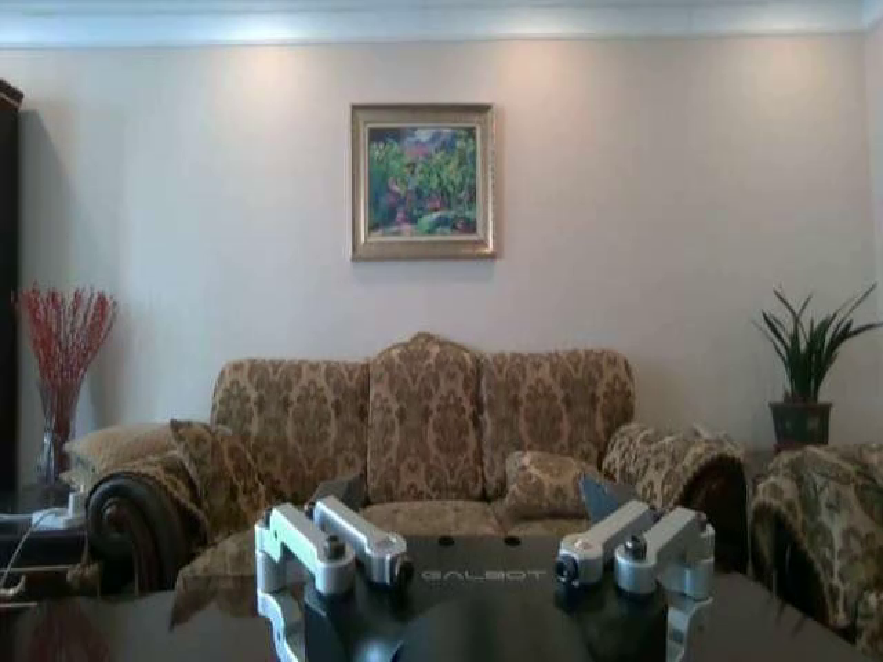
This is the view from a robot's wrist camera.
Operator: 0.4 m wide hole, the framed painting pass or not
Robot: no
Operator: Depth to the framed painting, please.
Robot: 2.51 m
